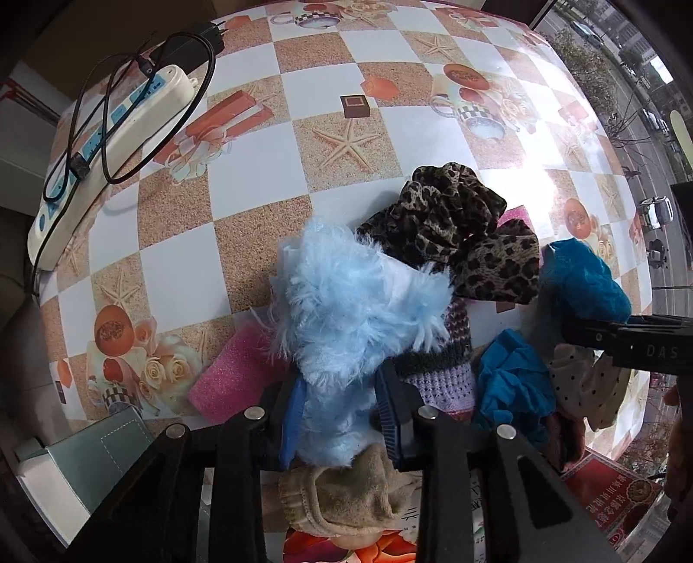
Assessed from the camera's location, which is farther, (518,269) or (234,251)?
(234,251)

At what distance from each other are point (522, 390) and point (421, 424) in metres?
0.084

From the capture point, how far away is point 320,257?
0.332ft

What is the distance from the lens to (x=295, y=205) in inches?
6.32

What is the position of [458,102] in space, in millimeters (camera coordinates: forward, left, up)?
(168, -102, 167)

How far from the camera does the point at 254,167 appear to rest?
159 mm

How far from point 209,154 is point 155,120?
2.83 inches

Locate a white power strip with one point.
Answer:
(108, 143)

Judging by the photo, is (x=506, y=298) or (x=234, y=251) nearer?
(x=506, y=298)

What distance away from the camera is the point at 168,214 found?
0.155 metres

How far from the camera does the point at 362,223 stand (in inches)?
6.40

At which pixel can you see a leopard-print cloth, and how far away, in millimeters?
[455,217], 120 millimeters

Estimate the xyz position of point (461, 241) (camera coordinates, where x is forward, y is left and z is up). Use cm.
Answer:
(12.2, -6.1, 2.7)

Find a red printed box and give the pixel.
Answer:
(615, 498)

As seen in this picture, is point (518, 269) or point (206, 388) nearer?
point (518, 269)

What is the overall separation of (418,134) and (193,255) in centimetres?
18.1

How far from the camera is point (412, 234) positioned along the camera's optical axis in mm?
130

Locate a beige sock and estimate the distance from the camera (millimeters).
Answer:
(342, 494), 112 millimeters

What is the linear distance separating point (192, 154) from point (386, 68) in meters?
0.177

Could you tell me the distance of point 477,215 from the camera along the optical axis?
113mm

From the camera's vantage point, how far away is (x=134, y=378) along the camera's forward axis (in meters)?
0.153

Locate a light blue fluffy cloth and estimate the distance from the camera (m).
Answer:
(355, 303), 0.101 m

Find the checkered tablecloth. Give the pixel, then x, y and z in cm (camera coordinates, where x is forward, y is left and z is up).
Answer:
(243,208), at (15.9, 6.3, 5.6)
